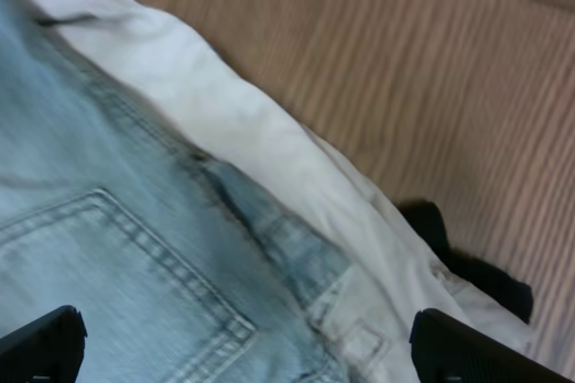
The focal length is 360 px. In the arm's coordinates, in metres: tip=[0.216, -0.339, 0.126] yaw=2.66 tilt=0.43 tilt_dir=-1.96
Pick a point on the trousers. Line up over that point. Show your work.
Trousers: pixel (227, 110)
Where the gripper would land: (254, 260)
Offset right in the picture ~ -0.018 m
Offset up in the picture ~ 0.086 m
Picture right, in the arm's axes = (cos(yaw), sin(yaw)) = (cos(2.66), sin(2.66)) = (-0.886, 0.463)
Picture up, in the arm's axes = (-sin(yaw), cos(yaw)) = (-0.463, -0.886)
Move = offset right * picture right + offset up * picture up = -0.018 * (-0.886, 0.463) + 0.086 * (-0.463, -0.886) = (-0.024, -0.085) m
Target = tip + move = (0.216, -0.339) + (-0.024, -0.085) = (0.192, -0.424) m
Length of the move = sqrt((-0.024)**2 + (-0.085)**2) = 0.088 m
Lined up already (within 0.02 m)? 0.088 >= 0.02, so no
